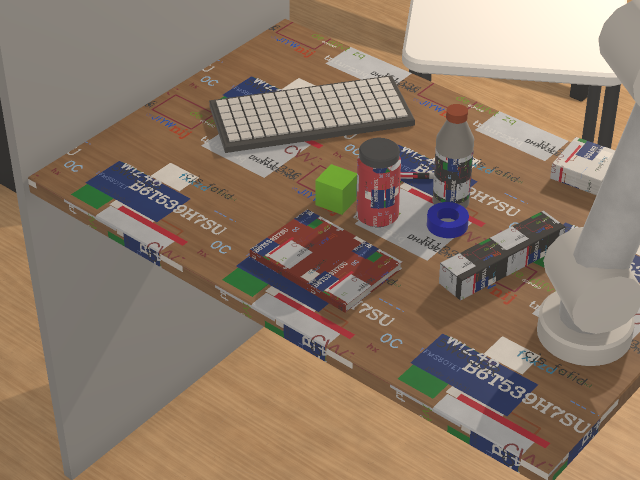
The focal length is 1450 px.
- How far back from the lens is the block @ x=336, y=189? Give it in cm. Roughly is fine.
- approximately 207 cm
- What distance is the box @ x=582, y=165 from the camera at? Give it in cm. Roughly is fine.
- approximately 214 cm
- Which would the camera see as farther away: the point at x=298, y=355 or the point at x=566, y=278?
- the point at x=298, y=355
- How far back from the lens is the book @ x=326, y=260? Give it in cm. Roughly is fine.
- approximately 200 cm
